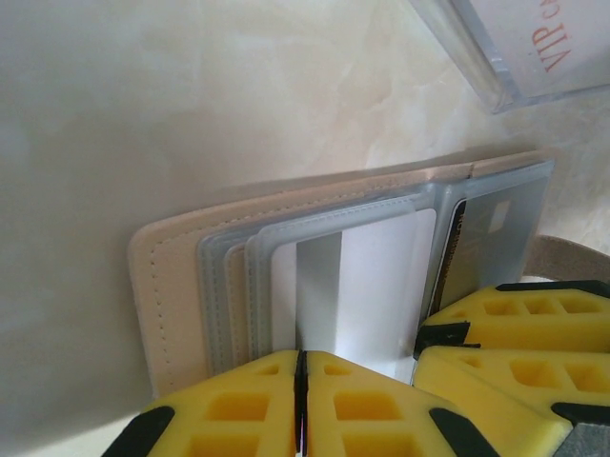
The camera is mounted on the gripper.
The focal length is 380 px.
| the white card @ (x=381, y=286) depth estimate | 10.5 cm |
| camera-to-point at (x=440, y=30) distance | 9.4 cm |
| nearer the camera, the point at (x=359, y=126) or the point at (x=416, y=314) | the point at (x=359, y=126) |
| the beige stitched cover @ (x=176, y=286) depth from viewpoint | 7.6 cm |
